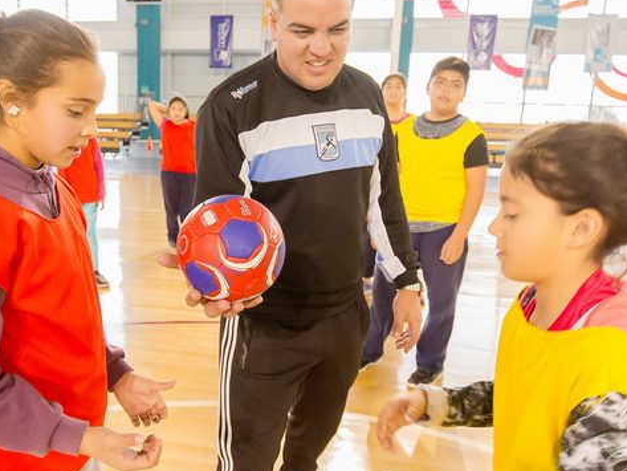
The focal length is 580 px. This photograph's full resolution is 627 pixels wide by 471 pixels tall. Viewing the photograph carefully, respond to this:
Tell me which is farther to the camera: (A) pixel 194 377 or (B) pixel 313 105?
(A) pixel 194 377

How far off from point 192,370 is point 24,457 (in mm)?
2291

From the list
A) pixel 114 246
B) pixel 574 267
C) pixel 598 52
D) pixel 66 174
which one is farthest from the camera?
pixel 598 52

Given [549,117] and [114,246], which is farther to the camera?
[549,117]

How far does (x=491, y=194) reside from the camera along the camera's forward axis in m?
10.9

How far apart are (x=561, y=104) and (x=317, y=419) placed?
57.8ft

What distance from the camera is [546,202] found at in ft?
3.25

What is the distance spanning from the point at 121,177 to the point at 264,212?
10.8 m

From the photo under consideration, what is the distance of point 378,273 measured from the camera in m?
3.38

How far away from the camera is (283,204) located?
164cm

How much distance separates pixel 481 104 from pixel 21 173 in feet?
59.1

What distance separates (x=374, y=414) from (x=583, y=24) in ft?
54.6

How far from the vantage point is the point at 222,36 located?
14.8 metres

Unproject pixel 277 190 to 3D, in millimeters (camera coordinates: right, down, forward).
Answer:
(-102, -127, 1633)

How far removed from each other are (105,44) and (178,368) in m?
19.1

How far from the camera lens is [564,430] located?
881mm

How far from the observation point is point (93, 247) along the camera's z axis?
474 cm

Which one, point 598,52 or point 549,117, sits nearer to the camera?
point 598,52

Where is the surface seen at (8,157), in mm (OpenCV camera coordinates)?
(-566, -145, 1062)

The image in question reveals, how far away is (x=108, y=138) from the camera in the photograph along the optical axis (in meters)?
15.0

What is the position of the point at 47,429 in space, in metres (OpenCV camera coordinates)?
(-0.46, 0.33, 0.98)

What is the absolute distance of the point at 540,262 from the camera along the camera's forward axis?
3.38ft

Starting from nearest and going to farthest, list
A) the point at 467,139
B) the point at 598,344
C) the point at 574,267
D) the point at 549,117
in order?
1. the point at 598,344
2. the point at 574,267
3. the point at 467,139
4. the point at 549,117
